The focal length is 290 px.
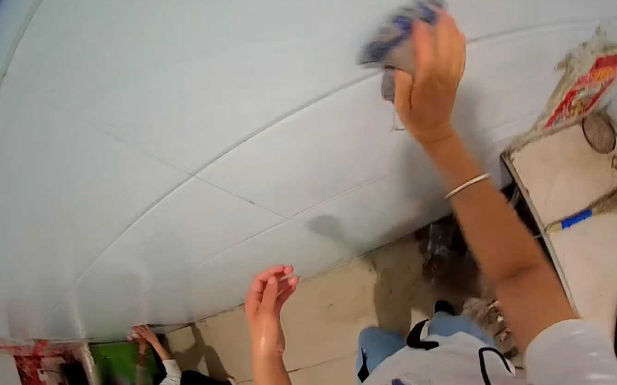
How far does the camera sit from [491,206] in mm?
274

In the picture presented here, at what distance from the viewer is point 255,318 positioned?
37.0 centimetres

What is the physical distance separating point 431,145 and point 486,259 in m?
0.155

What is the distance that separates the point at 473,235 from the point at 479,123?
309 millimetres

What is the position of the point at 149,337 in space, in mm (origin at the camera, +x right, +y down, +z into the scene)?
(-965, 764, 1300)

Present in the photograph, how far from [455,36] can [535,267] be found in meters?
0.279

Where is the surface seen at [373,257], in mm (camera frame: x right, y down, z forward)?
(336, 339, 1441)

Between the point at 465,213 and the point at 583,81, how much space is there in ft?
1.622

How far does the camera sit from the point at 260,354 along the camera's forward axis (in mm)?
348

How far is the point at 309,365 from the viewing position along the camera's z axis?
1.470 metres

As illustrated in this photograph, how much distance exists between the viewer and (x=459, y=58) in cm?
26.2

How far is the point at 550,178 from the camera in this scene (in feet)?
1.952

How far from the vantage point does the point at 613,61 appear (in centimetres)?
30.0

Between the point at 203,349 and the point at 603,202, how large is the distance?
231.4 centimetres

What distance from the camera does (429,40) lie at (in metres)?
0.226

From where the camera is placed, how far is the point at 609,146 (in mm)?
517

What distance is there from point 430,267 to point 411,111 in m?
1.202

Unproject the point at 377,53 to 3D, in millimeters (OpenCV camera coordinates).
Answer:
(58, -133, 244)
